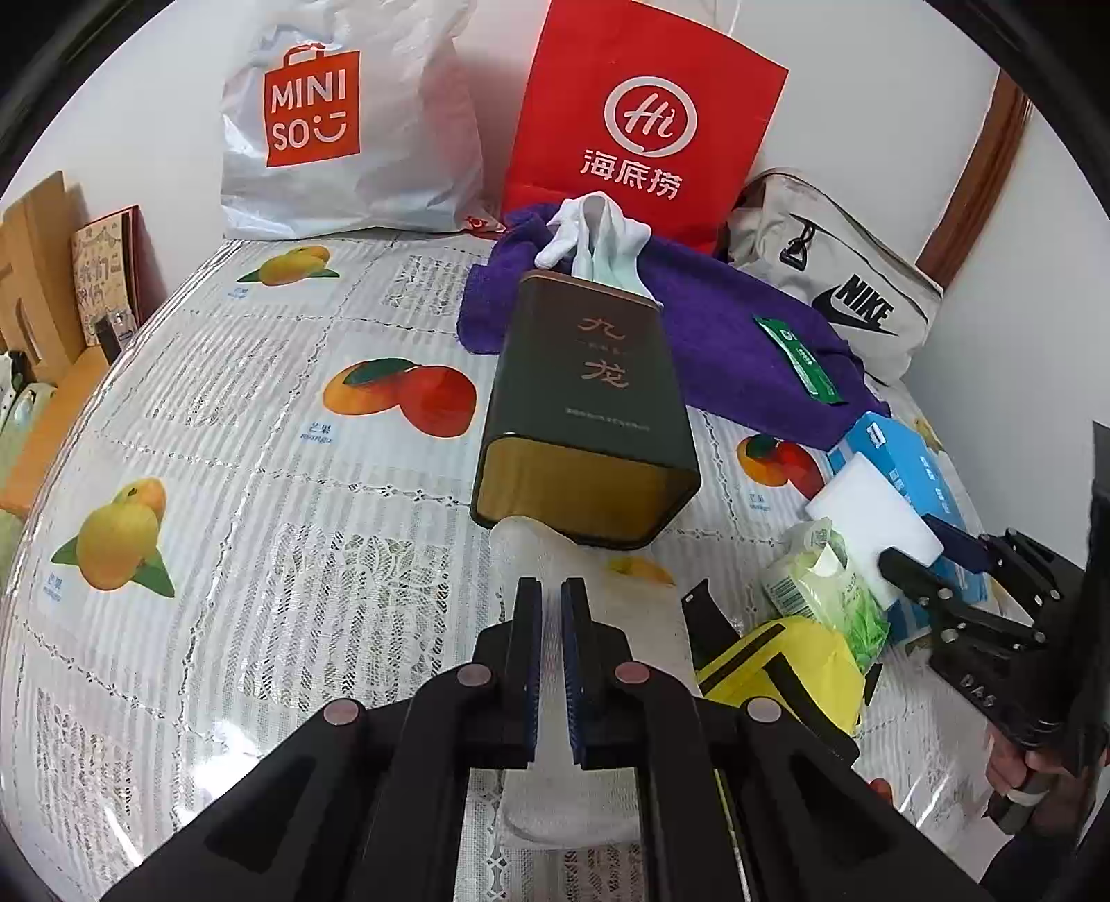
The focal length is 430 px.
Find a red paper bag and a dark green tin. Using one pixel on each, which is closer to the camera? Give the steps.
Red paper bag: at (646, 125), depth ≈ 27.8 cm
Dark green tin: at (590, 410), depth ≈ 14.7 cm
Depths: 14.7 < 27.8
Answer: dark green tin
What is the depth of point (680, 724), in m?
0.060
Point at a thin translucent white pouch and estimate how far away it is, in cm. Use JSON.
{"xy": [638, 626], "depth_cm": 13.6}
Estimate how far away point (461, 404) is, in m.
0.220
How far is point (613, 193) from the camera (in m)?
0.339
